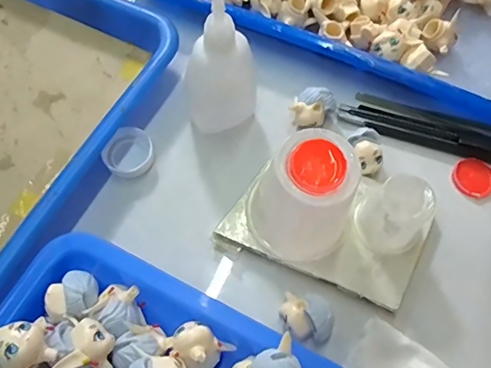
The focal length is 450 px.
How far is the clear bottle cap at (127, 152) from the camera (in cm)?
27.6
